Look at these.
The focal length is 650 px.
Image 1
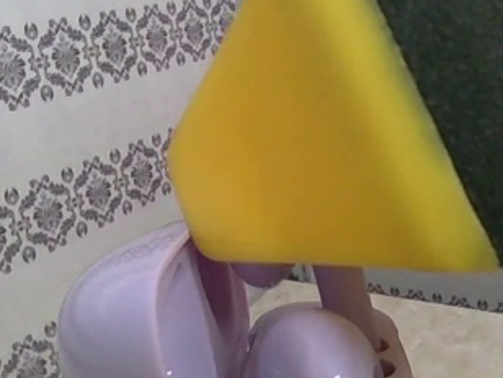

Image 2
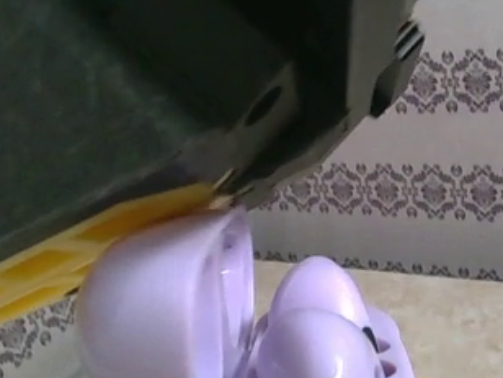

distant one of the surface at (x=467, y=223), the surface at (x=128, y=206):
surface at (x=467, y=223)
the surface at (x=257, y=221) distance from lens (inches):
35.6
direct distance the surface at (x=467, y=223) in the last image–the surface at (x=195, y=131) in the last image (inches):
28.6
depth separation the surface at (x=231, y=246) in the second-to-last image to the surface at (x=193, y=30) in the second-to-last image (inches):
26.8
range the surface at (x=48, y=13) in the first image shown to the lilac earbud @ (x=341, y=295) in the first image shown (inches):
23.0
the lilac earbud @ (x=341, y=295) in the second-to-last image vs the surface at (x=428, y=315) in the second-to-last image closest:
lilac earbud @ (x=341, y=295) in the second-to-last image
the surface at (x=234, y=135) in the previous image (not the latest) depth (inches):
2.7
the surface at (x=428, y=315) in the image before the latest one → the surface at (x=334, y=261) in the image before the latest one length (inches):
27.3
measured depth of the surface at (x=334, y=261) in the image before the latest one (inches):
2.4
